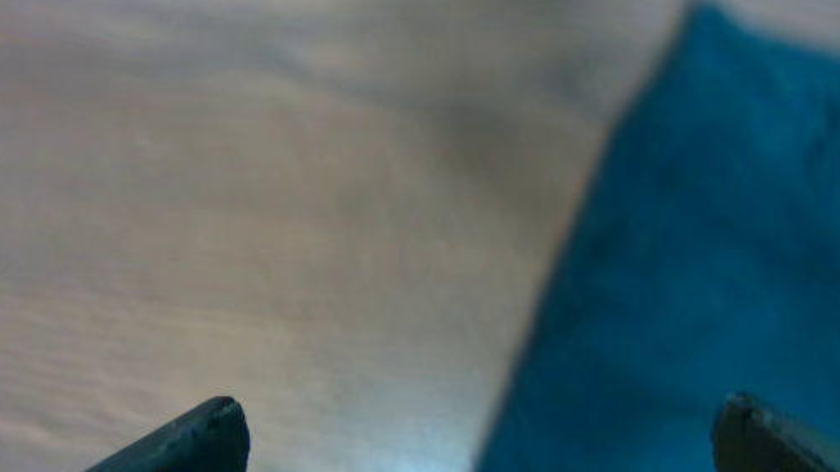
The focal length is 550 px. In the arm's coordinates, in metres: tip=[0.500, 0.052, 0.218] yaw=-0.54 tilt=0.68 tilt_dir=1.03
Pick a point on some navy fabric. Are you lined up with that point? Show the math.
Navy fabric: at (786, 270)
Where the gripper would land if lowered straight down: (477, 376)
Error right in the picture ≈ 0.183 m
Error up in the picture ≈ 0.063 m
Picture right, in the arm's axes = (cos(yaw), sin(yaw)) = (cos(-0.54), sin(-0.54)) = (0.858, -0.514)
Picture up, in the arm's axes = (-sin(yaw), cos(yaw)) = (0.514, 0.858)
Move = error right * picture right + error up * picture up = 0.183 * (0.858, -0.514) + 0.063 * (0.514, 0.858) = (0.189, -0.040) m
New position = tip + move = (0.500, 0.052) + (0.189, -0.040) = (0.689, 0.012) m
Length of the move = sqrt(0.189^2 + (-0.040)^2) = 0.193 m
Lined up (within 0.02 m)? 0.193 >= 0.02, so no
